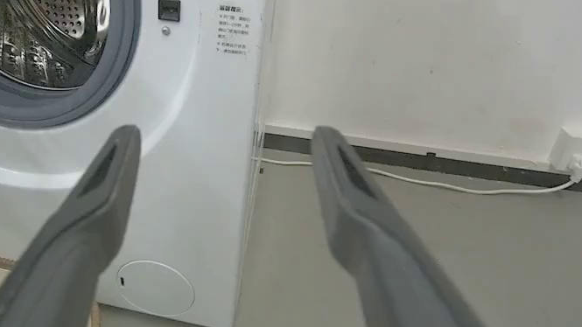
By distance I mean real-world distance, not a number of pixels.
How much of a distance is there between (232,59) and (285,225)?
0.535 m

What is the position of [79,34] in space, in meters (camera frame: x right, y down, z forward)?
(-0.409, -0.250, 0.765)

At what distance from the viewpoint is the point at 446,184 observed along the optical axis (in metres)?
1.076

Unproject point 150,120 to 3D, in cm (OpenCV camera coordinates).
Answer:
(-15.7, -4.8, 46.6)

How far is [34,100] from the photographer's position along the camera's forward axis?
49.7 centimetres

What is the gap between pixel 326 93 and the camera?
1009 mm

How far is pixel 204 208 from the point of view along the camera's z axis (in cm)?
51.2

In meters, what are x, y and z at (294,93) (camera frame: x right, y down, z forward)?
(0.008, -0.164, 1.013)

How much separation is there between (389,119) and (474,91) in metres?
0.184

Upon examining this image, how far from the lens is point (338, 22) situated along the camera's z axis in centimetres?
91.5

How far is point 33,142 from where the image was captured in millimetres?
495

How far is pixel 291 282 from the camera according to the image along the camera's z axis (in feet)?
2.542

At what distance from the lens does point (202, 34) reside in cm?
39.2

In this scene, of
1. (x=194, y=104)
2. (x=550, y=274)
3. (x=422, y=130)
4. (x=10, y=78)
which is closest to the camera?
(x=194, y=104)

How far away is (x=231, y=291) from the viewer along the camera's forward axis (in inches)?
23.29

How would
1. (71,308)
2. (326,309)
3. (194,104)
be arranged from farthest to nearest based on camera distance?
(326,309), (194,104), (71,308)

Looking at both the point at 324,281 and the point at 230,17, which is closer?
the point at 230,17

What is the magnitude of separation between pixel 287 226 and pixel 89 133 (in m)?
0.493

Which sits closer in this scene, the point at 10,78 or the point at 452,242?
the point at 10,78

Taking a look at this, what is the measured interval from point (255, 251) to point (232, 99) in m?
0.442

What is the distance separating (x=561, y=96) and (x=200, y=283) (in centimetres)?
85.3

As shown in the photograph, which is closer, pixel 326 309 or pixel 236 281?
pixel 236 281

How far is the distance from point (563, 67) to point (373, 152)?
1.367 ft
